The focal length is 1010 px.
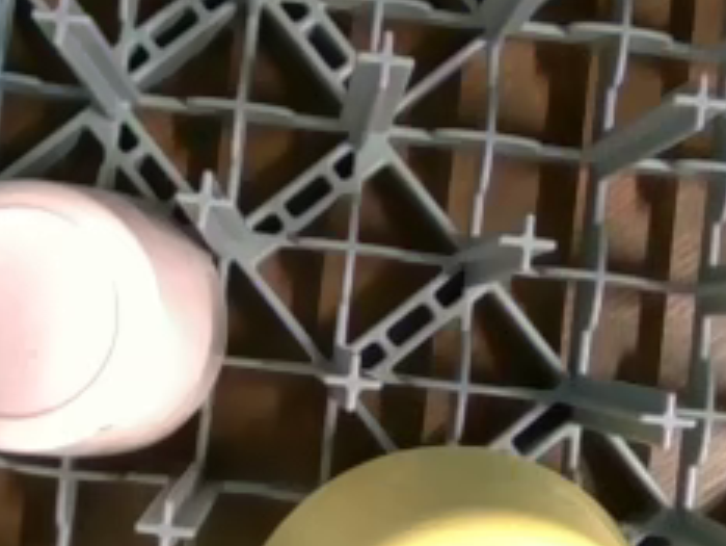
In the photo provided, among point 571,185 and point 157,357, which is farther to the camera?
point 571,185

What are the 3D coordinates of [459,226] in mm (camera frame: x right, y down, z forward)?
(31, -15, 321)

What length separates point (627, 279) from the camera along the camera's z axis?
0.32 m

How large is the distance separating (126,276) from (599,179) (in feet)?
0.55

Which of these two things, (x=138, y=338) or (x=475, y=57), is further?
(x=475, y=57)

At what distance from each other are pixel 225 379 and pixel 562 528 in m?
0.12

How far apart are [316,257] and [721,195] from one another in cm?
13.3

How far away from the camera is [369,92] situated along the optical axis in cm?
24.9

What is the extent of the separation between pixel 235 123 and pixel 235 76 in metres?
0.02

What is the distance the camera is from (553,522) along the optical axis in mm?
234

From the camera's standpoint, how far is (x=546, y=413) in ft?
1.04

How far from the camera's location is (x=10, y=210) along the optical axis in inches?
8.27

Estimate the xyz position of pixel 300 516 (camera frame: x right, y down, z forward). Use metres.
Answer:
(-0.016, 0.063, 0.262)

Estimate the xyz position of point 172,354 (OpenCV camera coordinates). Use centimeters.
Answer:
(-4.3, 1.8, 22.9)

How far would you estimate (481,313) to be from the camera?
0.32 m

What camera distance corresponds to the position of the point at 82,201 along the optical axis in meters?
0.21

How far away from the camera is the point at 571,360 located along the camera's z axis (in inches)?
12.58

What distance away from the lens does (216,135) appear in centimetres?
31.7

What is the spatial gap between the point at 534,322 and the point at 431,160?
6.1 centimetres

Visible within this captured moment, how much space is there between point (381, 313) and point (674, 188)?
10.6 centimetres

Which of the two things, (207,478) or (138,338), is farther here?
(207,478)
